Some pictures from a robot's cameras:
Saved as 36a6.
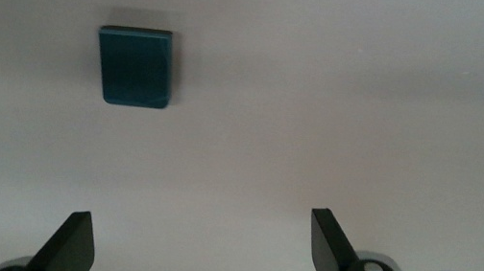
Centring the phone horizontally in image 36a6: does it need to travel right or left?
right
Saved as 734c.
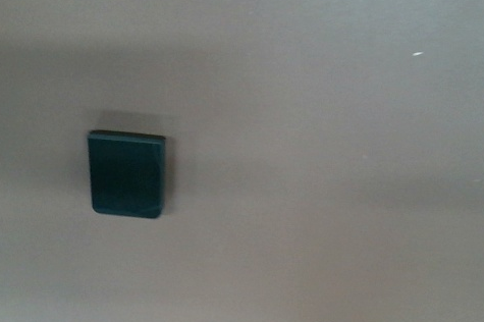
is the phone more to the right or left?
left
